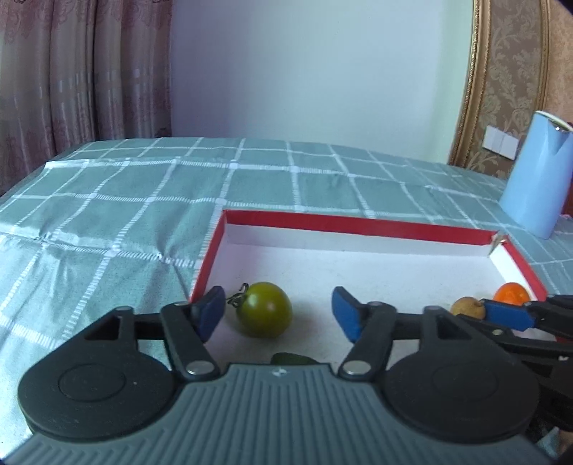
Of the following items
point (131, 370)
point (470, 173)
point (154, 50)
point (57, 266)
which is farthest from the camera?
point (154, 50)

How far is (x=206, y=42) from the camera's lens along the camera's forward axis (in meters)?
0.899

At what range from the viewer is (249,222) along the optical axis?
23.1 centimetres

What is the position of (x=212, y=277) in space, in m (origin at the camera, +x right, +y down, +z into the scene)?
(-0.047, 0.036, 0.183)

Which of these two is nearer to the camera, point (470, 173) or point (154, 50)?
point (470, 173)

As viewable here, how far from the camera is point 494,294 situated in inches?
7.95

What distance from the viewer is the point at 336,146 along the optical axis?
541mm

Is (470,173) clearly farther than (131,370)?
Yes

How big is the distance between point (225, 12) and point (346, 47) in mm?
512

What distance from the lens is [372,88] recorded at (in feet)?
2.877

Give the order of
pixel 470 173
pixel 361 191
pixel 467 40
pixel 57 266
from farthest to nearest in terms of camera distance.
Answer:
pixel 467 40 → pixel 470 173 → pixel 361 191 → pixel 57 266

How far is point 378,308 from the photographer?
0.320 feet

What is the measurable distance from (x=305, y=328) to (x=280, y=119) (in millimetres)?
998

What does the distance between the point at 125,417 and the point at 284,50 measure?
110.6 centimetres

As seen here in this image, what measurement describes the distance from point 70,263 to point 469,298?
1.147ft

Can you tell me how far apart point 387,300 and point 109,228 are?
0.274 meters

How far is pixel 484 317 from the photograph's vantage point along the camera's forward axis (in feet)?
0.518

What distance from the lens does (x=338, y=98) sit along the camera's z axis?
36.76 inches

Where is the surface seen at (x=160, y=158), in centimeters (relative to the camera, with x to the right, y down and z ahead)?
(-19.4, -11.1, 39.9)

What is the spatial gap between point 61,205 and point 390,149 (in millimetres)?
1072

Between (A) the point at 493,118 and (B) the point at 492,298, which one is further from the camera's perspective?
(A) the point at 493,118

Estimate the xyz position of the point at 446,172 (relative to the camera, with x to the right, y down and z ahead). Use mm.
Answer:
(383, -122, 515)

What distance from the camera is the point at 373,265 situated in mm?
229
